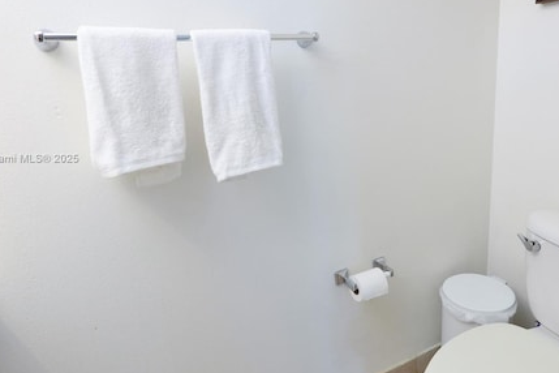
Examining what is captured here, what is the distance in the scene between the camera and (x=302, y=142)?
46.4 inches

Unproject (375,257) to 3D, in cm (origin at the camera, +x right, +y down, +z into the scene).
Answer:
(36, 26, 140)

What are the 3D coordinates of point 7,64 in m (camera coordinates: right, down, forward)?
(-0.57, -0.26, 0.89)

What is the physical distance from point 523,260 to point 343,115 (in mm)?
968

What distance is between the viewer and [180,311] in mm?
1177

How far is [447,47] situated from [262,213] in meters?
0.88

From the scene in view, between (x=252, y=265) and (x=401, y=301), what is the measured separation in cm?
67

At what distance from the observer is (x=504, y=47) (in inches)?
53.8

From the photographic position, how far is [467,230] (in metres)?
1.55

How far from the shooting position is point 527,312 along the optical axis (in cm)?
151

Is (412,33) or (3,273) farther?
(412,33)

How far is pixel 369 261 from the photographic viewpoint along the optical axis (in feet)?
4.57

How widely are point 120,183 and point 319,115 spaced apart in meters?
0.58

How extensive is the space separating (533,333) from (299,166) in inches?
35.1

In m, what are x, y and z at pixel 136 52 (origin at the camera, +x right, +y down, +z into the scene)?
(-0.30, -0.29, 0.86)

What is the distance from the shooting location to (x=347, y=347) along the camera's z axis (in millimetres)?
1470

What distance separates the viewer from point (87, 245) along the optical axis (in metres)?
1.05

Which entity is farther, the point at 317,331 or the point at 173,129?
the point at 317,331

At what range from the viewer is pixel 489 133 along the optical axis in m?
1.48

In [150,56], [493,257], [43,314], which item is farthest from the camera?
[493,257]

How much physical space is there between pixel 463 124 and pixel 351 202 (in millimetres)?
561

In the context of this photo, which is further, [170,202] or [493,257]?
[493,257]

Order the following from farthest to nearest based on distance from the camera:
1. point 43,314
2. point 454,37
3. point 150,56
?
point 454,37
point 43,314
point 150,56
